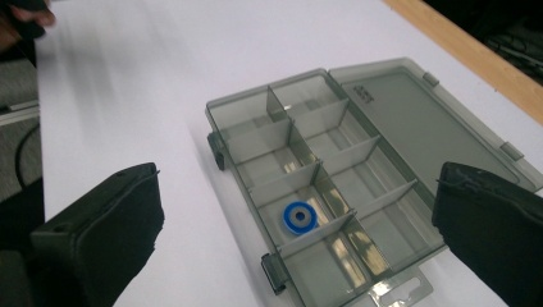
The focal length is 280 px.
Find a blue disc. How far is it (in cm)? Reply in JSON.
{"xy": [299, 214], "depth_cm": 24.0}
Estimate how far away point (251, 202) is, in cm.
20.6
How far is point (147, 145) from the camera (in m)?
0.278
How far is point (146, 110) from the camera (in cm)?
30.1
